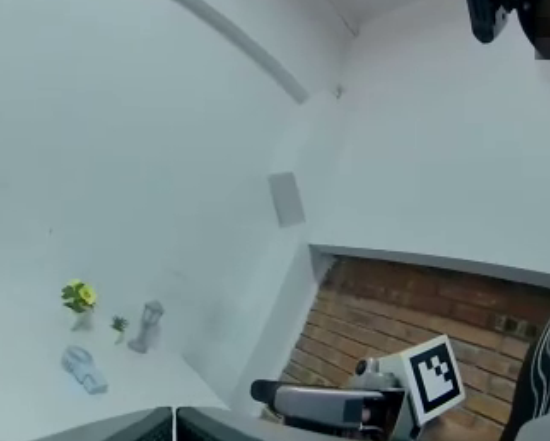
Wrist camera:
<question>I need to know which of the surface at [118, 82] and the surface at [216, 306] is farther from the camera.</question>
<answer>My answer is the surface at [216, 306].</answer>
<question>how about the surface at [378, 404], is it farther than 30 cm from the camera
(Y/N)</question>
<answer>N</answer>
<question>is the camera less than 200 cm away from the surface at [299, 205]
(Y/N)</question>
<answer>Y</answer>
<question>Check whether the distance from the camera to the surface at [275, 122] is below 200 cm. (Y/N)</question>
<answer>Y</answer>
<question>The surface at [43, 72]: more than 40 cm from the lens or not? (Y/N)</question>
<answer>Y</answer>
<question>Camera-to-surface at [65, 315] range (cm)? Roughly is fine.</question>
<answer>Roughly 57 cm.</answer>
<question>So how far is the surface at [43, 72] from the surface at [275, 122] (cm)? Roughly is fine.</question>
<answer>95 cm</answer>
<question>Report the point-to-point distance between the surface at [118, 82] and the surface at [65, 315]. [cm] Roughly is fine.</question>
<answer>Roughly 81 cm.</answer>
